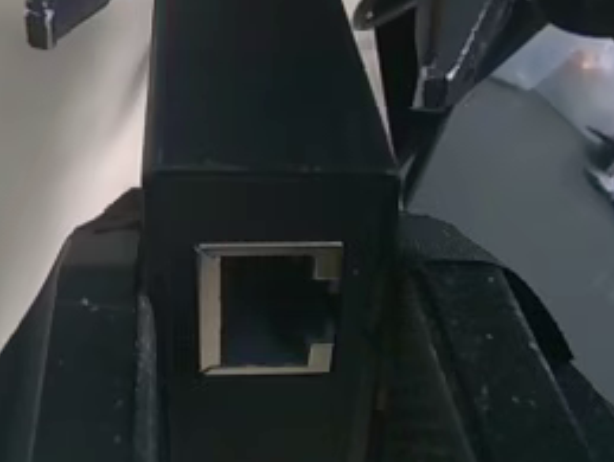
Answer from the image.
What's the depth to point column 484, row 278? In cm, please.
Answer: 8.0 cm.
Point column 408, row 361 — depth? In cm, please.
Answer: 7.9 cm.
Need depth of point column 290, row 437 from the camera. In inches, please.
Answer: 3.5 in.
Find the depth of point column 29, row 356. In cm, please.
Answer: 7.1 cm.
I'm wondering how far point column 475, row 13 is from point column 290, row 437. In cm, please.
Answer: 6.1 cm.
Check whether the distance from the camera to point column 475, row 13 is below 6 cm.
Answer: No.
